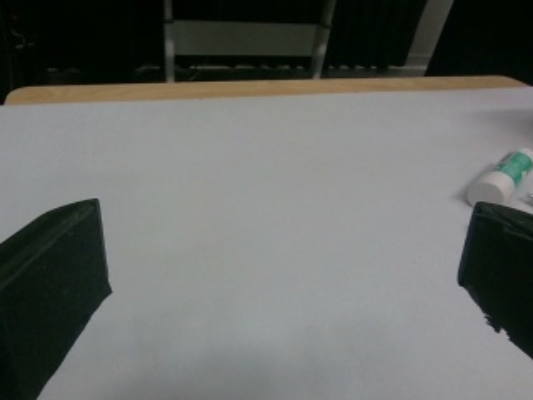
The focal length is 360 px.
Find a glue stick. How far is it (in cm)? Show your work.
Position in the image: (492, 189)
Endpoints: (494, 171), (514, 191)
Span in the image = √((514 − 494)² + (191 − 171)²) = 28 px
True span ≈ 2.0 cm
Distance = focal length × true span ÷ span in the image = 360 × 2.0 ÷ 28 = 25.7 cm
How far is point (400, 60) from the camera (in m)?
2.526
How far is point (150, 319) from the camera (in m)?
0.181
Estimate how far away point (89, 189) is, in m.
0.255
